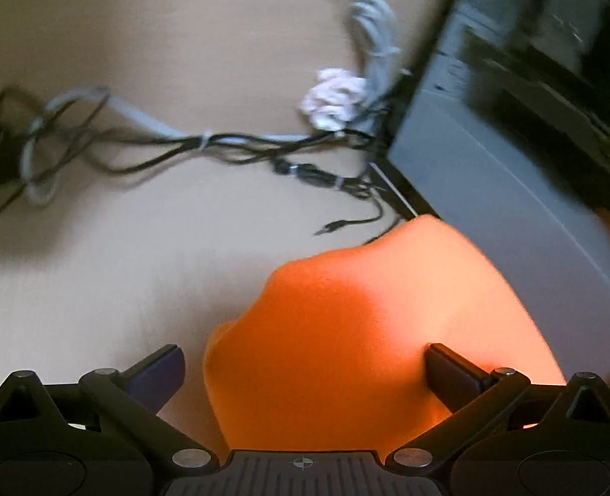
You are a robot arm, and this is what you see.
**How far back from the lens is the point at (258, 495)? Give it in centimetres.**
Its depth is about 5.2 cm.

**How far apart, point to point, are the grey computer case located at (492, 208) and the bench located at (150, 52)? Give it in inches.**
Best guess: 13.1 in.

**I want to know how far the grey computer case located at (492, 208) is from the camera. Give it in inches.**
Maybe 12.0 in.

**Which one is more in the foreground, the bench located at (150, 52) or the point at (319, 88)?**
It looks like the bench located at (150, 52) is nearer.

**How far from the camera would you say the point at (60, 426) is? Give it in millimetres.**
Its depth is about 62 mm.

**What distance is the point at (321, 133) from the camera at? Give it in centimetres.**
Somewhere near 42.9 cm.

